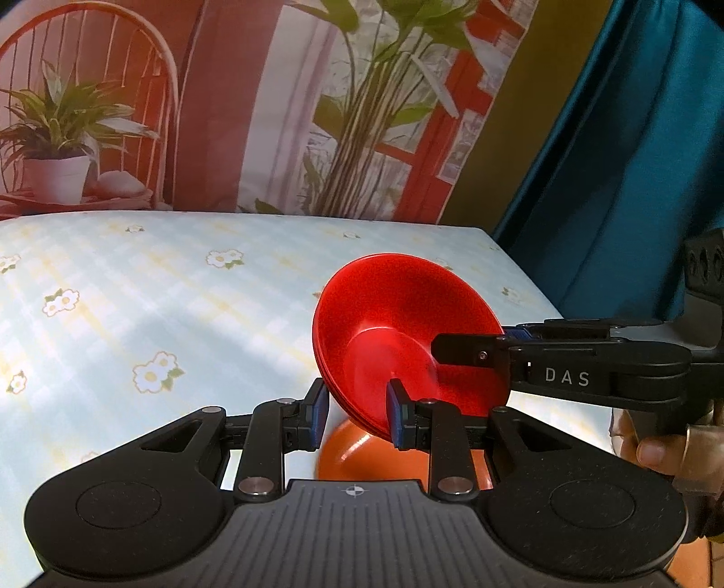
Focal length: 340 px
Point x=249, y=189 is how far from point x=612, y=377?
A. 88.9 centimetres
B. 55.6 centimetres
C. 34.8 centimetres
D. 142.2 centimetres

B.

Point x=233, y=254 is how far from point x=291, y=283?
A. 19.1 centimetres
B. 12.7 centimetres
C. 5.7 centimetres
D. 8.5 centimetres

D.

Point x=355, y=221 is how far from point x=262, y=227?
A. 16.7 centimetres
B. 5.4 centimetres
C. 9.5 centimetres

A.

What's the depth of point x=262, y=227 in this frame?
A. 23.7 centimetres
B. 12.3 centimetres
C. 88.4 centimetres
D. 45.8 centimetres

D.

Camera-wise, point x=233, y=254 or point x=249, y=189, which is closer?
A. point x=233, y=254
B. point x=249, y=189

A.

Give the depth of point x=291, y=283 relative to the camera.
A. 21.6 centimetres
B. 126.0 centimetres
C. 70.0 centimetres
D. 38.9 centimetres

D.

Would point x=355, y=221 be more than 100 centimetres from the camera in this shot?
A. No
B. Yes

A.

